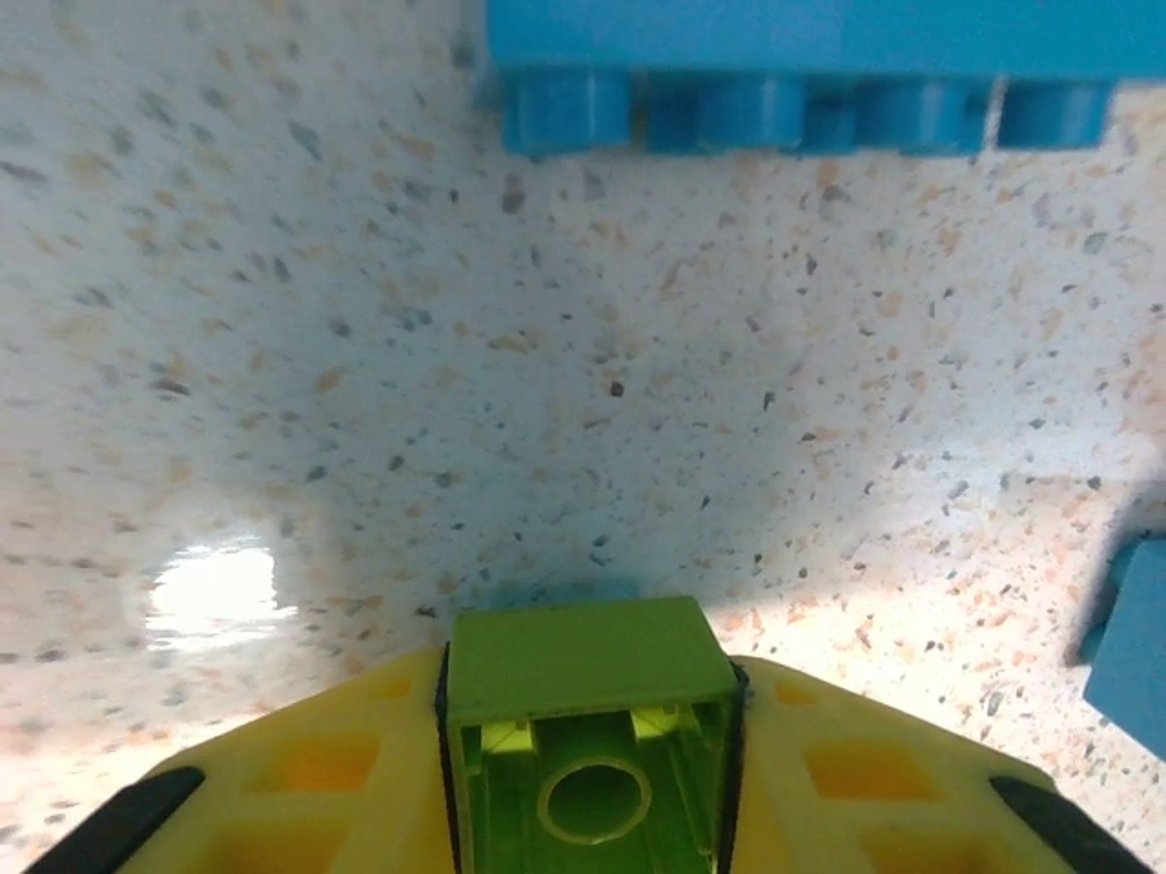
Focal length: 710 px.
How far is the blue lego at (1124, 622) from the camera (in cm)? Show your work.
Physical size ≈ 3.0 cm
Endpoints: (1124, 550), (1124, 729)
Apparent size = 729 - 550 = 179 px
Distance = focal length * physical size / apparent size = 710 * 3.0 / 179 = 11.9 cm
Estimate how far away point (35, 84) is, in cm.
7.1
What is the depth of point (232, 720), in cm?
9.8
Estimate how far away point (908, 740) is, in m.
0.067
